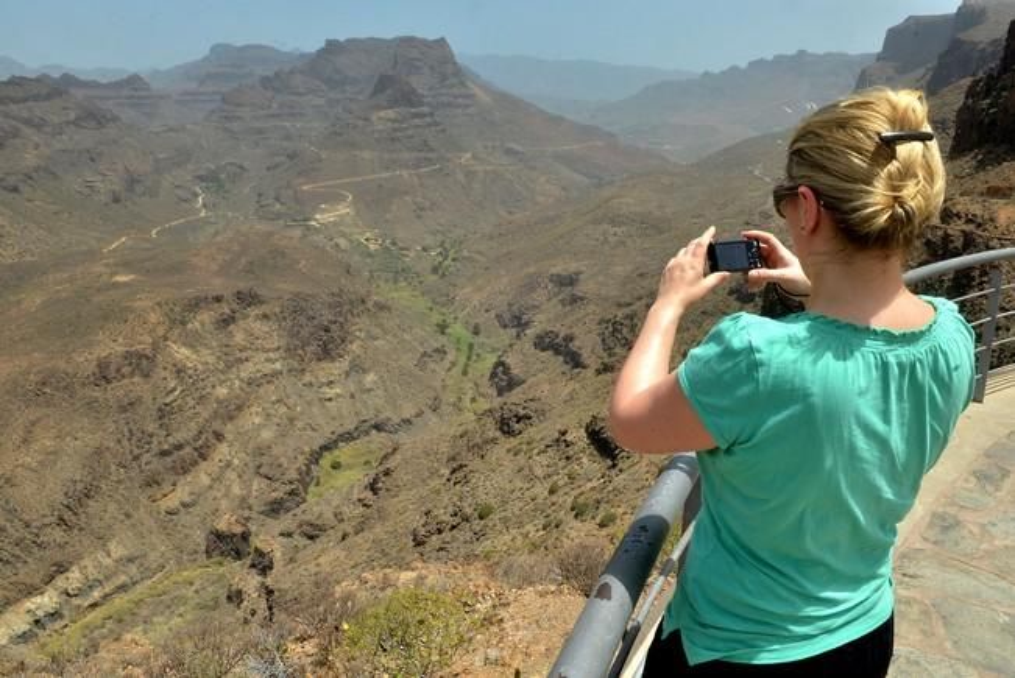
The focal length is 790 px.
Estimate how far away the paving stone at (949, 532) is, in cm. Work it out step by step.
Endpoints: (921, 533), (979, 533)
Actual span ≈ 35.4 cm
Apparent span = 979 − 921 = 58 px
Distance from the camera = focal length × actual span / apparent span = 790 × 35.4 / 58 = 482.2 cm
